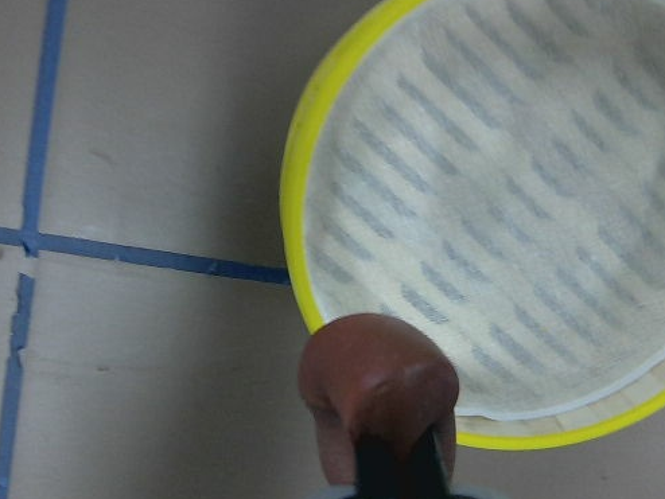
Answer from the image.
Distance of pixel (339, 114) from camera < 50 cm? yep
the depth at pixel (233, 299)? about 0.382 m
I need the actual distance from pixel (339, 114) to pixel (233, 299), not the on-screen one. about 0.158 m
